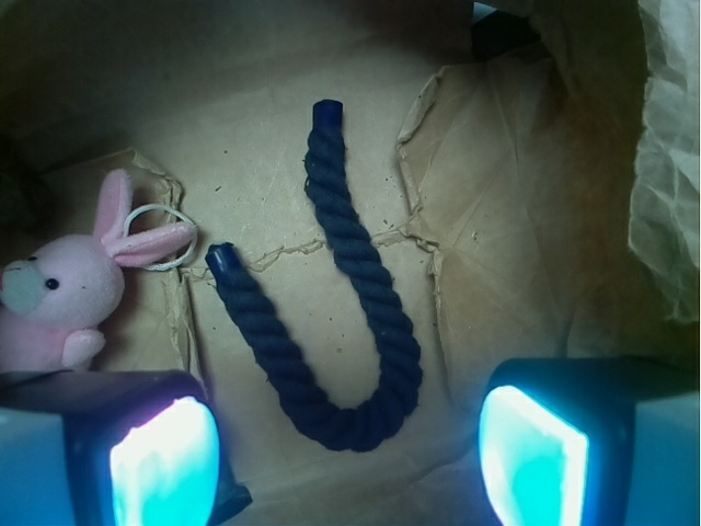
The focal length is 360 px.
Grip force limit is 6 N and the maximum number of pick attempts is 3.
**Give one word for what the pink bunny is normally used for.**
Playing

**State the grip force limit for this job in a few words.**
6 N

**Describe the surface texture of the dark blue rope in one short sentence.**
The rope has a twisted texture with spiraling ridges.

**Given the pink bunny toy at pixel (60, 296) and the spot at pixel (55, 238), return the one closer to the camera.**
The pink bunny toy at pixel (60, 296)

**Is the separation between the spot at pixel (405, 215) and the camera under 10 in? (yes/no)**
Yes

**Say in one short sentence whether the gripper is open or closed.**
The gripper is open.

